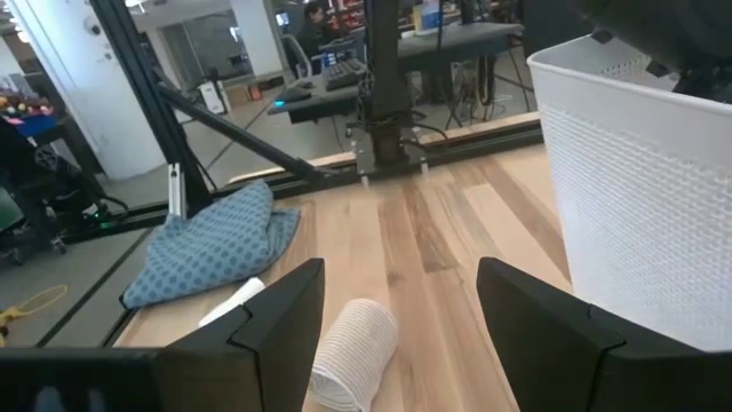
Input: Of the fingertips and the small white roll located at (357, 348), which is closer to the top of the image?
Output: The fingertips are closer to the top edge than the small white roll located at (357, 348).
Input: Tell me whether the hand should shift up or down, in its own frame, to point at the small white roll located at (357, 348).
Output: In the gripper frame, the vertical direction toward the small white roll located at (357, 348) is down.
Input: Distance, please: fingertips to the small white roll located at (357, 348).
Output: Around 20.2 cm to the small white roll located at (357, 348).
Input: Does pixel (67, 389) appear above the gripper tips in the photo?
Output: No.
